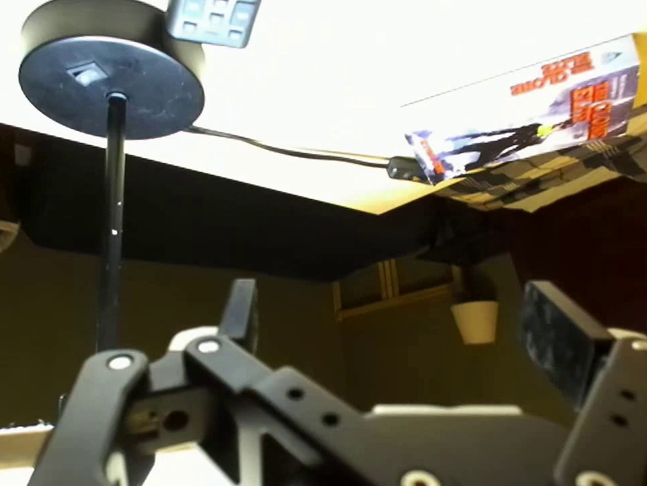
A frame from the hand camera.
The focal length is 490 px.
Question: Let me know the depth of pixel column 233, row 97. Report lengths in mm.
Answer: ~394 mm

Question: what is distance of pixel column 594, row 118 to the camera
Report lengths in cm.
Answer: ~42.6 cm

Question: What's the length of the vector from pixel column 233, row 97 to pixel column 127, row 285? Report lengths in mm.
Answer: ~2491 mm

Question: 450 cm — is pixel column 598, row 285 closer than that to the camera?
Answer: yes

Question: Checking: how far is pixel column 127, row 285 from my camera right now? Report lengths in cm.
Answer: ~264.9 cm

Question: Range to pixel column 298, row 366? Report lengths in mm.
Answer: ~3176 mm

